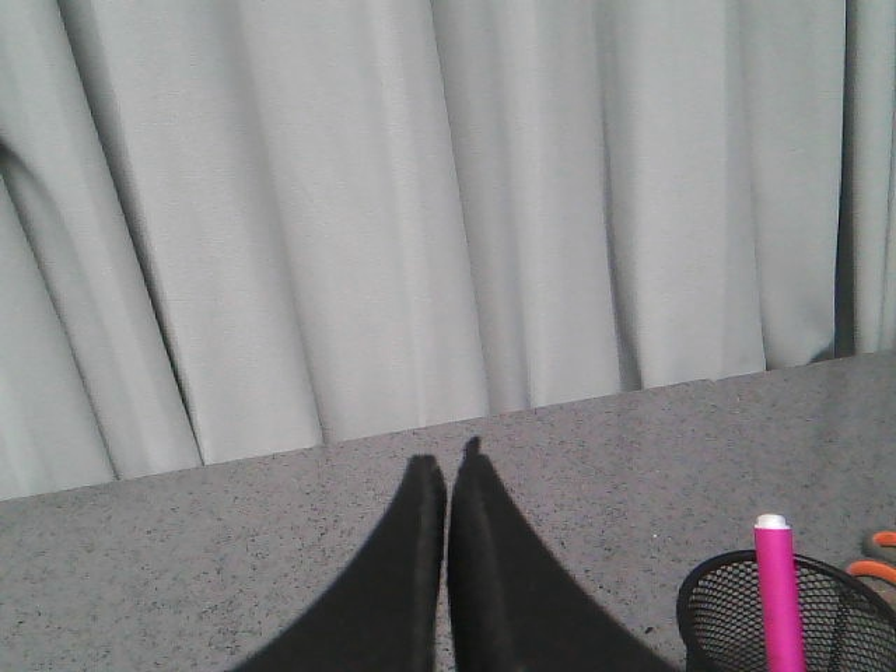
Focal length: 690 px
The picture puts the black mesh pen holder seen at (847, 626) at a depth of 11.9 inches.
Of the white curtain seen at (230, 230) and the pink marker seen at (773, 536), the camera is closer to the pink marker.
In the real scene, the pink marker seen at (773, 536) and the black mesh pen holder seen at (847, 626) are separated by 1.9 inches, point to point.
